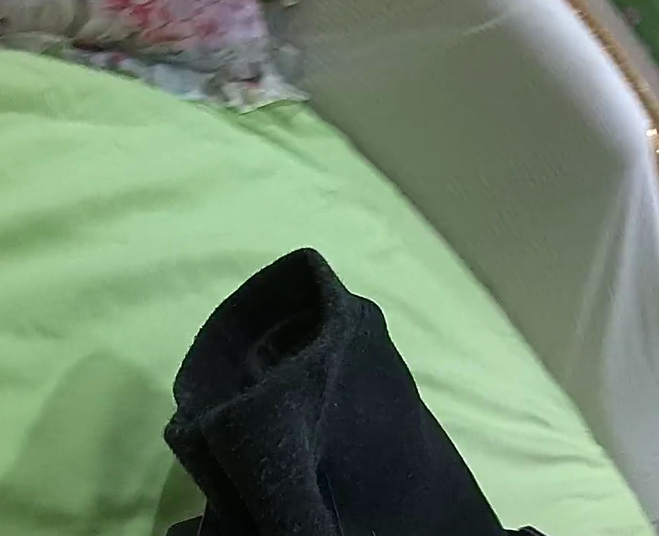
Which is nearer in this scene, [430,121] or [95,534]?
[95,534]

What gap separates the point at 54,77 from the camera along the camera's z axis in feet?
0.865

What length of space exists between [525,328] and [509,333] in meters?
0.057

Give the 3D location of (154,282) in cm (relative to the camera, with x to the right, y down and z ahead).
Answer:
(-8.7, 0.6, 21.7)

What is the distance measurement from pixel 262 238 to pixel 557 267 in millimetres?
465

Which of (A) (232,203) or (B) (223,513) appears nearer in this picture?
(B) (223,513)

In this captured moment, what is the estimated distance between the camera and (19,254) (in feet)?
0.565

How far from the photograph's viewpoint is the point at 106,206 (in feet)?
0.745

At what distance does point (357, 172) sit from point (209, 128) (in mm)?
205

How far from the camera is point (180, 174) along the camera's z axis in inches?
11.76

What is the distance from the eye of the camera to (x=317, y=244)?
37.2 centimetres

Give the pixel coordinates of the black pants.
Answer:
(355,403)

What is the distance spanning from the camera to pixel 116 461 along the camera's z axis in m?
0.149

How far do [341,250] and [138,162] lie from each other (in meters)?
0.189

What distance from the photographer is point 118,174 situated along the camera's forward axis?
25.4 centimetres

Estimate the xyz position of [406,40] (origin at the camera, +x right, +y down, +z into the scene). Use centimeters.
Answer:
(10.1, -28.5, 51.4)

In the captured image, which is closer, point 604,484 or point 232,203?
point 232,203

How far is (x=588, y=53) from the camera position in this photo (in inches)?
19.73
